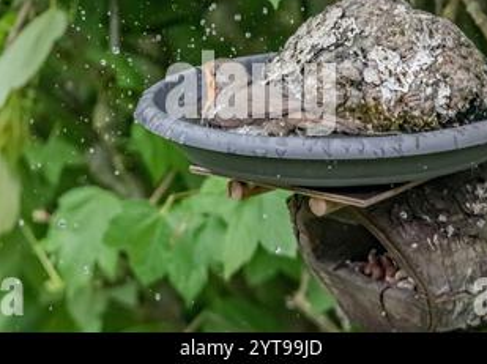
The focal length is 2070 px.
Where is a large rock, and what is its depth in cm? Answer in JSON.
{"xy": [375, 73], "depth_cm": 148.0}
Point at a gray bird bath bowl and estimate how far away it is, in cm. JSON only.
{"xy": [347, 147], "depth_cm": 140.6}
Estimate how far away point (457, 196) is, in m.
1.537
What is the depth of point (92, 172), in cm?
231.4
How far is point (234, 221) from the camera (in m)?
1.995
